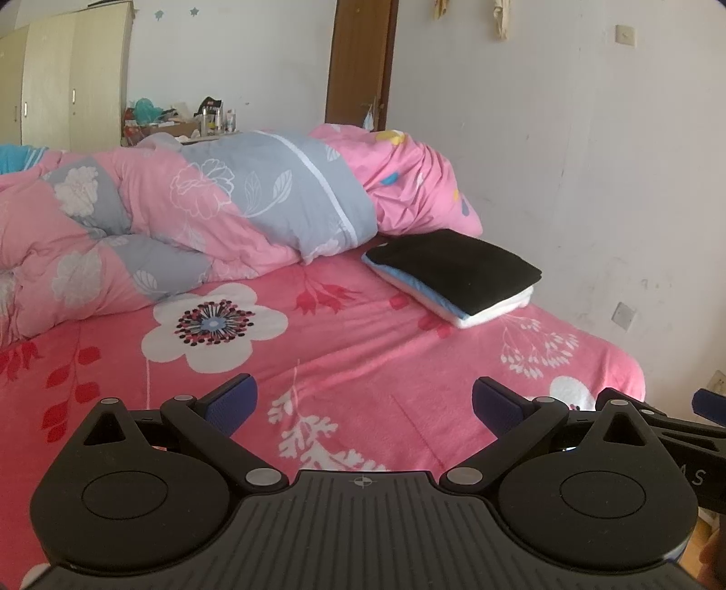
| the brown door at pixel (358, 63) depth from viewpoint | 188.6 cm |
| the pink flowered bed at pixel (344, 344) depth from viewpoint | 51.4 cm |
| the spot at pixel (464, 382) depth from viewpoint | 45.3 cm |
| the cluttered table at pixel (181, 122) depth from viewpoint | 157.7 cm |
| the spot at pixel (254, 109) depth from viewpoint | 204.4 cm |
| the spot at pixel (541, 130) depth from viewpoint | 111.9 cm |
